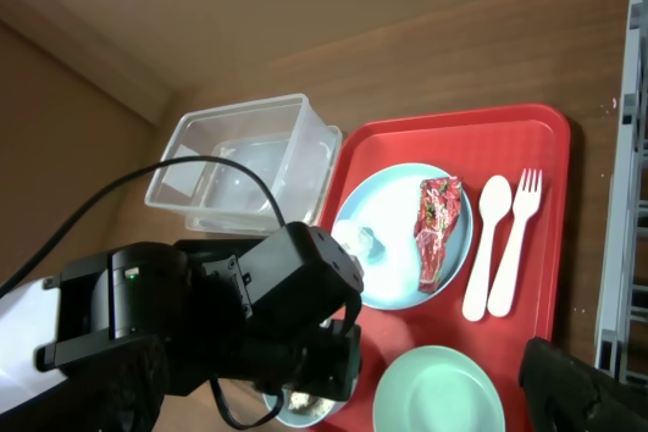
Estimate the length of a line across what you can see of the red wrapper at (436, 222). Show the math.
Real span ≈ 13.1 cm
Edge pixels: (426, 292), (443, 178)
Apparent span = √((443 − 426)² + (292 − 178)²) = 115 px
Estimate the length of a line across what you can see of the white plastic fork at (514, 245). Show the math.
Real span ≈ 15.9 cm
Edge pixels: (497, 317), (534, 170)
Apparent span = √((534 − 497)² + (317 − 170)²) = 152 px
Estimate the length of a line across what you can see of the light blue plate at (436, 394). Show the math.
Real span ≈ 10.8 cm
Edge pixels: (377, 388), (494, 388)
Apparent span = 494 − 377 = 117 px
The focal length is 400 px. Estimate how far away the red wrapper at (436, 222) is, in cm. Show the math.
Distance = focal length × real span / apparent span = 400 × 13.1 / 115 = 45.6 cm
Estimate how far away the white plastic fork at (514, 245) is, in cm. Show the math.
Distance = focal length × real span / apparent span = 400 × 15.9 / 152 = 41.8 cm
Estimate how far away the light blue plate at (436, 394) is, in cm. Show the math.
Distance = focal length × real span / apparent span = 400 × 10.8 / 117 = 36.9 cm
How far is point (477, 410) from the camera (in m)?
0.36
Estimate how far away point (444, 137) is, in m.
0.51
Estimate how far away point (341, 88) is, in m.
0.67
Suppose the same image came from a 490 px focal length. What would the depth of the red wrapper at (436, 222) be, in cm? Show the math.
Distance = focal length × real span / apparent span = 490 × 13.1 / 115 = 55.8 cm
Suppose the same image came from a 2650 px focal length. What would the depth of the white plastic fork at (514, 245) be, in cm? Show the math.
Distance = focal length × real span / apparent span = 2650 × 15.9 / 152 = 277.2 cm
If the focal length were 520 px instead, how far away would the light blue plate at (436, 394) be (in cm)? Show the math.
Distance = focal length × real span / apparent span = 520 × 10.8 / 117 = 48.0 cm
